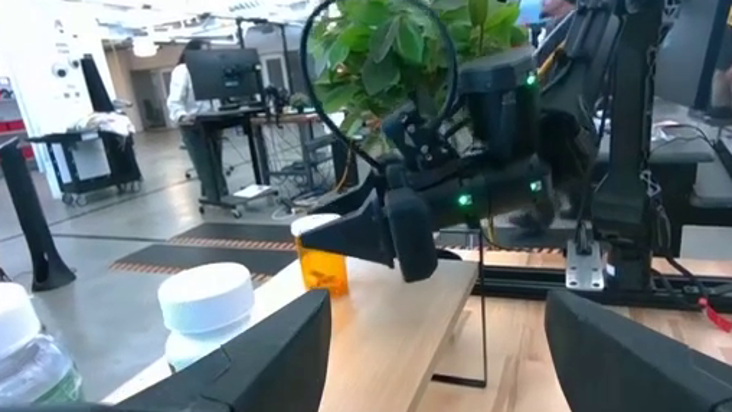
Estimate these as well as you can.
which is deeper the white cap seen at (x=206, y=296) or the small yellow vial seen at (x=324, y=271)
the small yellow vial
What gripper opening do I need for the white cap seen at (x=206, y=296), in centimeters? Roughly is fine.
4 cm
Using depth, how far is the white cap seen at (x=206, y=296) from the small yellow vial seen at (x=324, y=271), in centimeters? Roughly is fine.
21 cm
